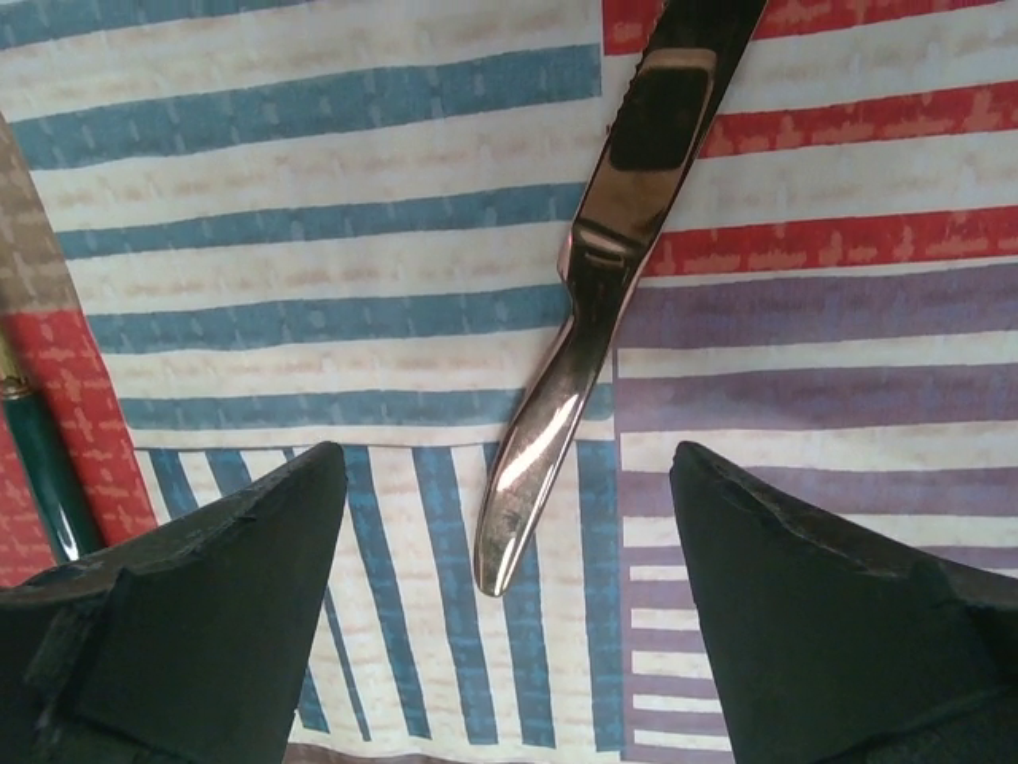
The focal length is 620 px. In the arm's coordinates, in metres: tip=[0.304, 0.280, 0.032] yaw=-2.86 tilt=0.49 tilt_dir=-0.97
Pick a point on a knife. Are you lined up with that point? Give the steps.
Knife: at (691, 56)
Spot straight below the gripper: (518, 415)
Error right in the image ≈ 0.035 m
Error up in the image ≈ 0.086 m
Image right, in the arm's axes = (cos(yaw), sin(yaw)) = (cos(-2.86), sin(-2.86)) = (-0.961, -0.278)
Image up, in the arm's axes = (-sin(yaw), cos(yaw)) = (0.278, -0.961)
Move = error right × image right + error up × image up = 0.035 × (-0.961, -0.278) + 0.086 × (0.278, -0.961) = (-0.010, -0.092) m
Goal = tip + move = (0.304, 0.280) + (-0.010, -0.092) = (0.294, 0.188) m
Distance to move = √((-0.010)² + (-0.092)²) = 0.093 m
Lined up (within 0.02 m)? 0.093 ≥ 0.02, so no
